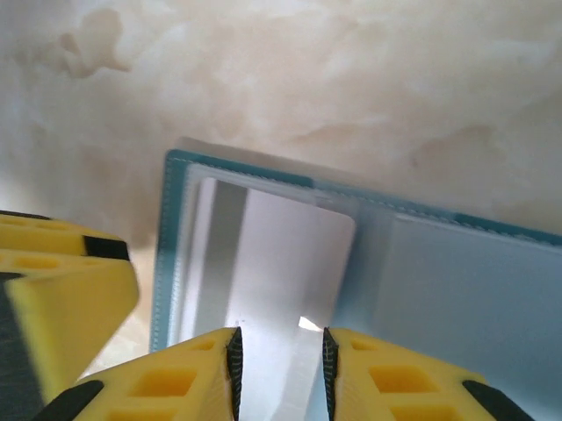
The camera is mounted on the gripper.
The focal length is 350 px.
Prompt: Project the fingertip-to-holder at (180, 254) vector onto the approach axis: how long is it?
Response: It's 1.8 inches.

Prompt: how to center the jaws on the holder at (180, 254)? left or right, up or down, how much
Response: That's 1.6 inches left and 0.0 inches up.

